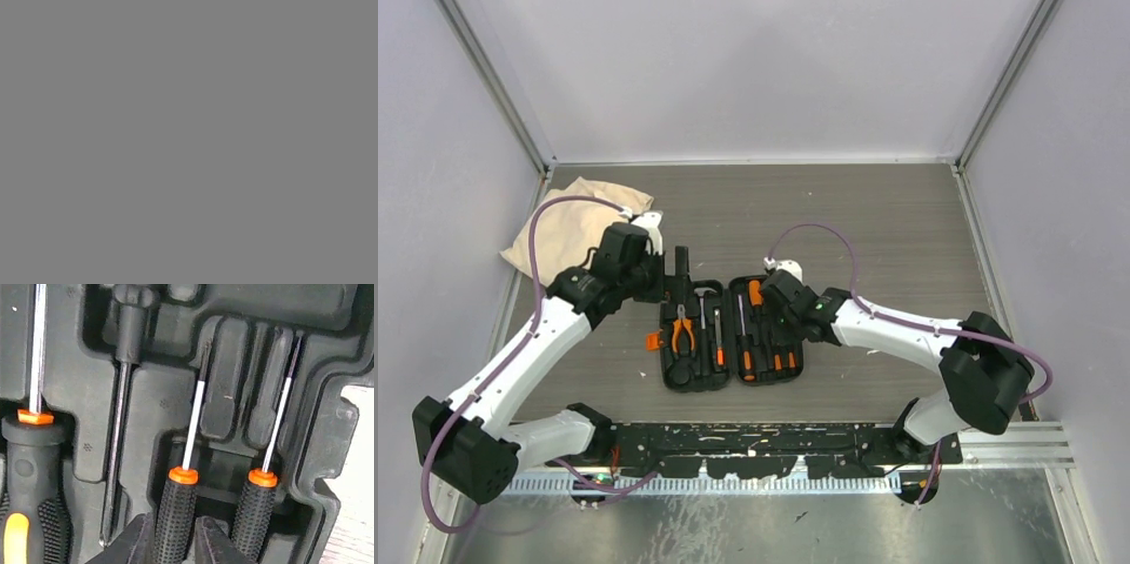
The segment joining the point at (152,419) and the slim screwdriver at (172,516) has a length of 3.9 cm.
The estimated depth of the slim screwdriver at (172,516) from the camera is 16.6 cm.
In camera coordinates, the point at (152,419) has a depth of 16.1 cm.
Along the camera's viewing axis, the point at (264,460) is 16.0 cm out.
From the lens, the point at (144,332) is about 15.7 cm away.
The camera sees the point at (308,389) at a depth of 14.7 cm.
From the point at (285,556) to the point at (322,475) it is 3.8 cm.
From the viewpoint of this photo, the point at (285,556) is 16.4 cm away.
